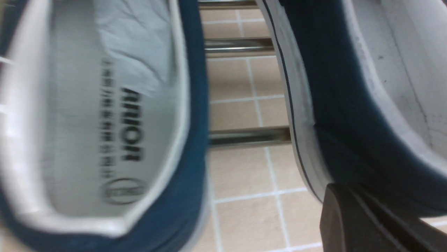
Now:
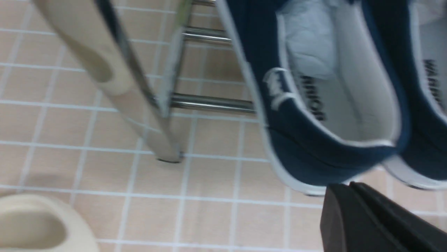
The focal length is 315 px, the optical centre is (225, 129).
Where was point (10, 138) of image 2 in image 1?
out of view
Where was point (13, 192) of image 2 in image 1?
out of view
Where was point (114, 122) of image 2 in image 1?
out of view
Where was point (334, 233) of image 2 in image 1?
on the gripper
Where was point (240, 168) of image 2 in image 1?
hidden
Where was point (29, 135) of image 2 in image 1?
out of view
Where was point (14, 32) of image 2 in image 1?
out of view
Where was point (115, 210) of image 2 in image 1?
out of view
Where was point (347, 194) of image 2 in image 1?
on the gripper
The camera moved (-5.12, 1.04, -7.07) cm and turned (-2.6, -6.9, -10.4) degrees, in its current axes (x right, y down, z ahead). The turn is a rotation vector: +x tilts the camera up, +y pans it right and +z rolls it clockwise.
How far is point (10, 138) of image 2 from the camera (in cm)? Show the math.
Same point in image 1: out of view, so can't triangulate
Depth by eye: about 29.3 cm
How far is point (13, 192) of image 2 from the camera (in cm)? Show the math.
Same point in image 1: out of view, so can't triangulate
Depth by eye: about 27.8 cm
